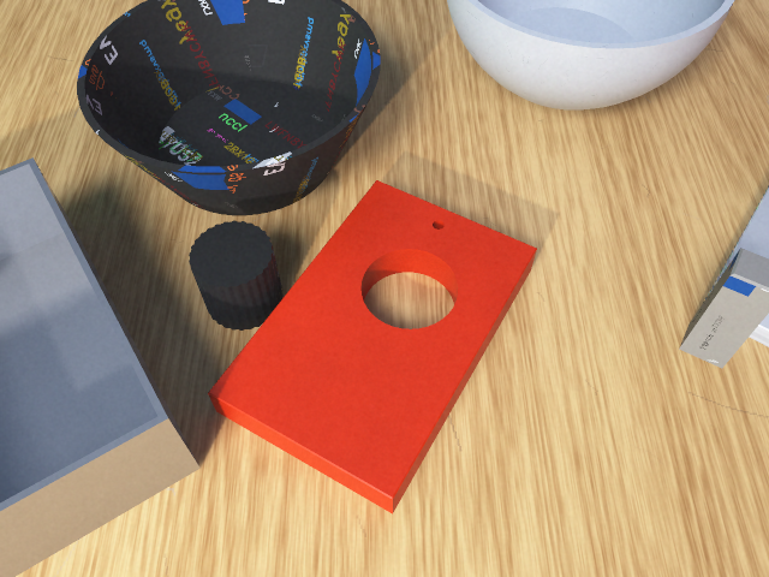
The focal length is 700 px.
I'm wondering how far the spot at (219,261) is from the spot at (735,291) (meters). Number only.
0.179
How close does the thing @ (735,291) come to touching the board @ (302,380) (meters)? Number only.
0.064
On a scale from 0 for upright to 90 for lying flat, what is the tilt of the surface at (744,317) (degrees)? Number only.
0
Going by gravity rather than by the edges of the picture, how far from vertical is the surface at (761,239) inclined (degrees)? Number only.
90
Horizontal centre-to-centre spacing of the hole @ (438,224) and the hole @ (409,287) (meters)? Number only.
0.033
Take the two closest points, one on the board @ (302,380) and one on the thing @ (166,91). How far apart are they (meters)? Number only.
0.020
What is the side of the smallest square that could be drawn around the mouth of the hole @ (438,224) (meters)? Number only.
0.005
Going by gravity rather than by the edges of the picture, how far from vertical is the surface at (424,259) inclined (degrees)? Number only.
0
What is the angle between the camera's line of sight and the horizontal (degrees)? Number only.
56
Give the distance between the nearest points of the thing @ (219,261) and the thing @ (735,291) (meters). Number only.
0.156
